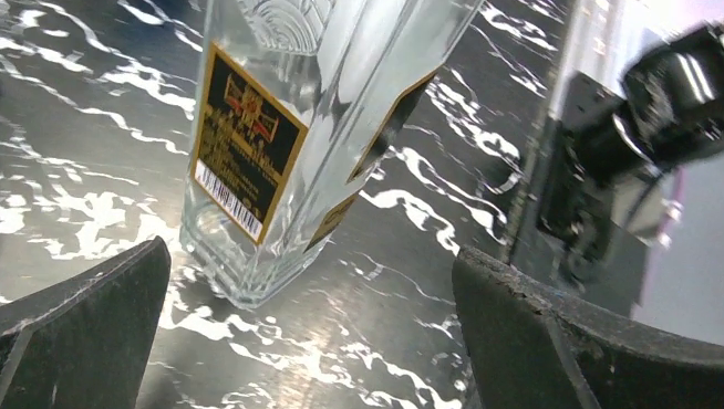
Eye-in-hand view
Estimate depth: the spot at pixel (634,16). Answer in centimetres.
The spot at pixel (634,16) sits about 61.3 centimetres away.

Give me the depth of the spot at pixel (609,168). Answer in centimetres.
The camera is 44.2 centimetres from the spot at pixel (609,168).

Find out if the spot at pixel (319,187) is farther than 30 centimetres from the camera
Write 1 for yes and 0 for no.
0

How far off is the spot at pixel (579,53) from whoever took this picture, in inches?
21.4 inches, roughly.

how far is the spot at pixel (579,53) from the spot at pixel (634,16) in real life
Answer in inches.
It comes to 5.3 inches.

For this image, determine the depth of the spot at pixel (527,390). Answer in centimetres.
Roughly 10.2 centimetres.

